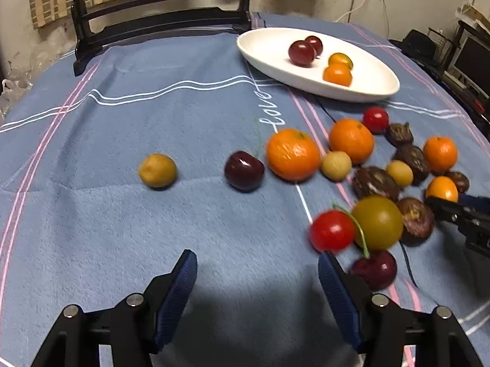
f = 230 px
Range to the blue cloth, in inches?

about 9.3 in

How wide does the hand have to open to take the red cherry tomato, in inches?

about 1.2 in

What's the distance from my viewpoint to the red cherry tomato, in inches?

about 5.2 in

